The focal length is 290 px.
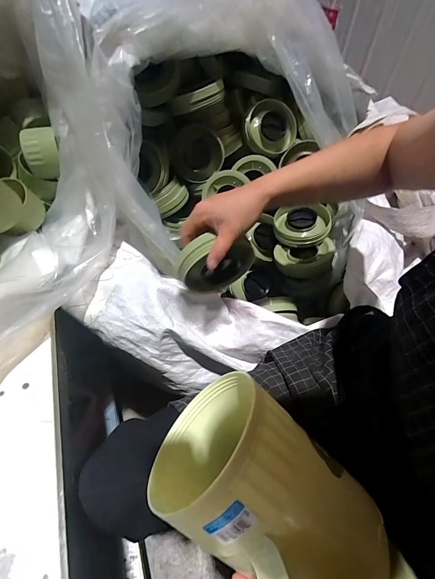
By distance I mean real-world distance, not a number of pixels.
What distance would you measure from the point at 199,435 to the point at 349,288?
1.344 ft

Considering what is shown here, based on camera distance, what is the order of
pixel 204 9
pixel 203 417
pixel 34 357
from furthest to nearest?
1. pixel 204 9
2. pixel 34 357
3. pixel 203 417

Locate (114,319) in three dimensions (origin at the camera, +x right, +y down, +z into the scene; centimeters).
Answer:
(-18.5, 5.4, 52.7)

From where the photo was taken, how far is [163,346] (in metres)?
0.532

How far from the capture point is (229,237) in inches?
16.14

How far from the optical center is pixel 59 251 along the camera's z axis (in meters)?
0.503

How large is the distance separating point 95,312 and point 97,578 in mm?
590

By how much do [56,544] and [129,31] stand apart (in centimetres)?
71.5

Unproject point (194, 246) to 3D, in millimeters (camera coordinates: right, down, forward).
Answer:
(-35, -65, 439)

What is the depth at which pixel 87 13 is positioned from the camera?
0.522 meters

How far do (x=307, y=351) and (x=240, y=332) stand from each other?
0.150 meters

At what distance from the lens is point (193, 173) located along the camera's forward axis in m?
0.767

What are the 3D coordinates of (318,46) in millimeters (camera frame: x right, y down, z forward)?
(254, -613, 733)

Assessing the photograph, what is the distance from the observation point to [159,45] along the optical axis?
51.2 cm

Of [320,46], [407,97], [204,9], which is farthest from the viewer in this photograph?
[407,97]

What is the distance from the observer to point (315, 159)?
411 millimetres

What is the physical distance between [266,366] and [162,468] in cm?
20.6

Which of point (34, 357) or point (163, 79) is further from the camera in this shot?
point (163, 79)

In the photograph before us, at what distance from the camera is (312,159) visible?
1.352 ft

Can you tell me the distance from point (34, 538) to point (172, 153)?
2.437 ft

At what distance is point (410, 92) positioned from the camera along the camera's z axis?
1540 millimetres

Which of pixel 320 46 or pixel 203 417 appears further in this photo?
pixel 320 46

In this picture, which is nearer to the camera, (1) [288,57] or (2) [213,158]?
(1) [288,57]
